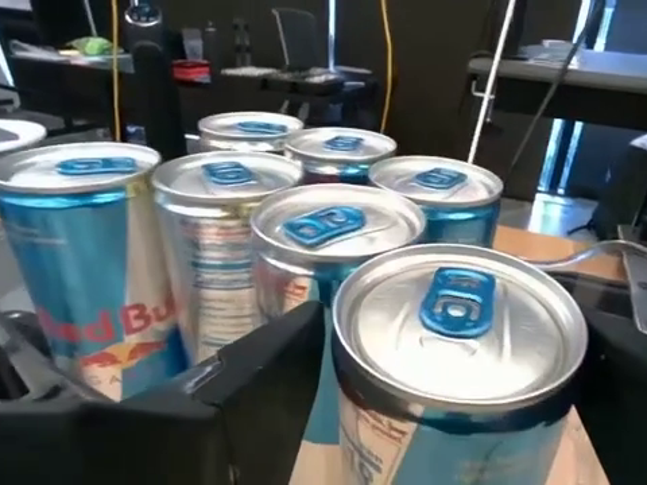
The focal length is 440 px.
To get my fingers lined up with the blue-tab can at x=325, y=224, which way and how far do I move sideways?
Left 2.9 cm
Sideways, where's the blue can at x=74, y=197 compared to the fingertips?
Left 11.6 cm
If we only count the gripper's forward direction, how far is the blue-tab can at x=325, y=224 from the fingertips?
3.1 cm
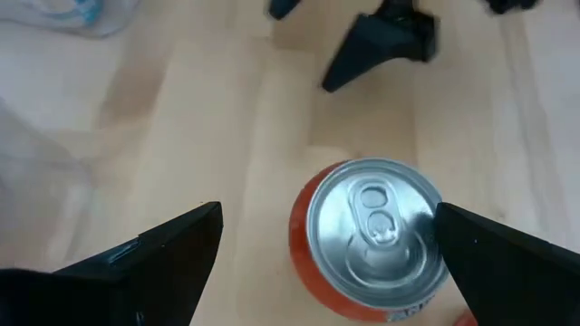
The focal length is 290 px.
To get my fingers lined up with the can at x=367, y=259, which way and how far do I move sideways?
Right 1.5 cm
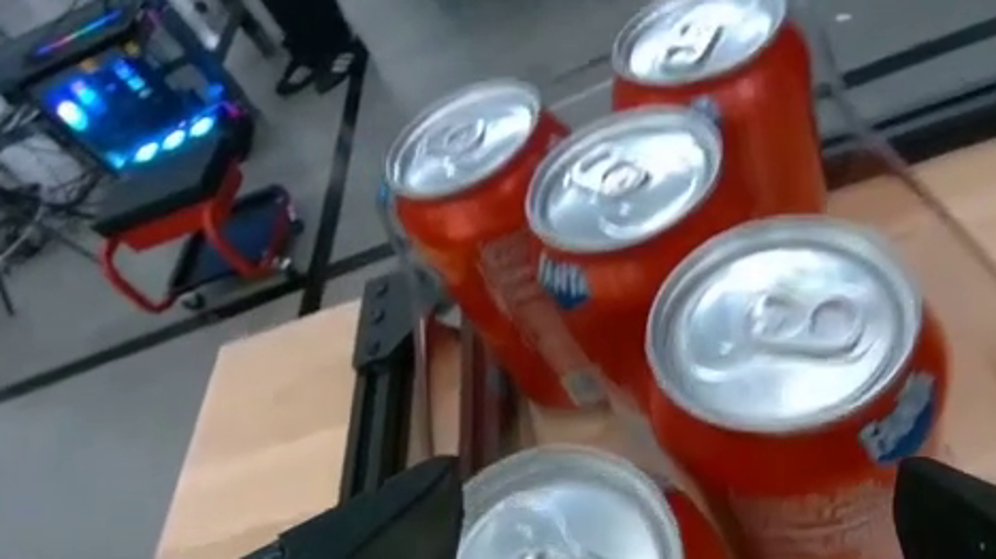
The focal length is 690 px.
To get my fingers lined up with the silver can at x=696, y=35, which way and how far do I move sideways?
Right 2.2 cm
